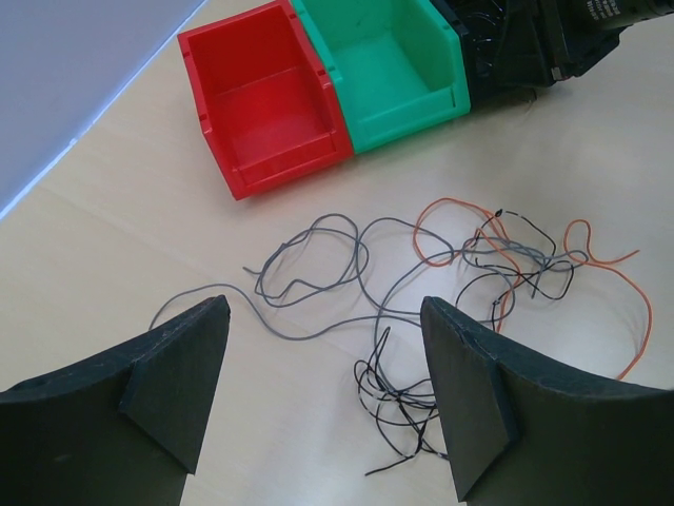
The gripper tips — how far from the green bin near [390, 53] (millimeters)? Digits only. 412
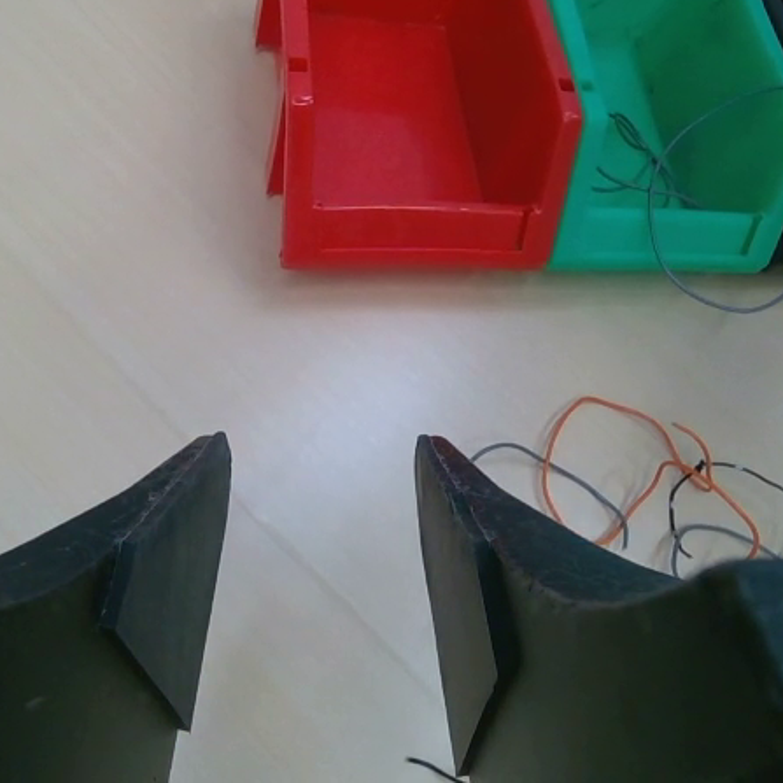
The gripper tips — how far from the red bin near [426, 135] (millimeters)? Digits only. 248
